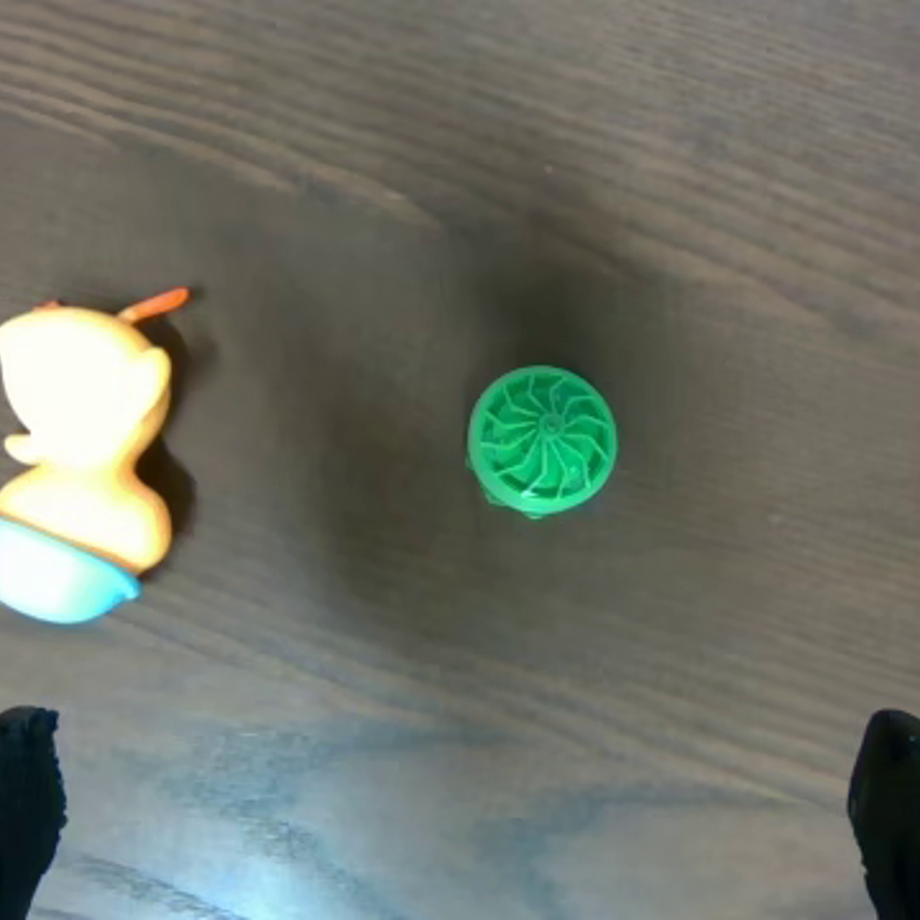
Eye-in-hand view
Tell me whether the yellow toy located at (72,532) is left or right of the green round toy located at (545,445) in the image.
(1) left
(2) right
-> 1
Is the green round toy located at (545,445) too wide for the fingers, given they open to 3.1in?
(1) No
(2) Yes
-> 1
